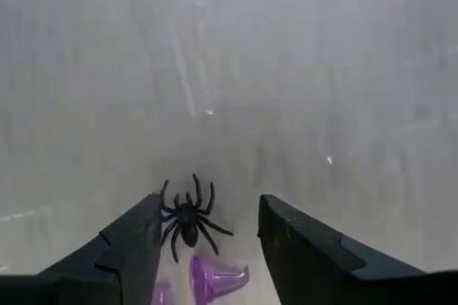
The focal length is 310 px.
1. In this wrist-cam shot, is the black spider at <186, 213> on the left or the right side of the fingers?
left
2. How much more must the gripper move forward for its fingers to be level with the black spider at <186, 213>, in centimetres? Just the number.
0.8
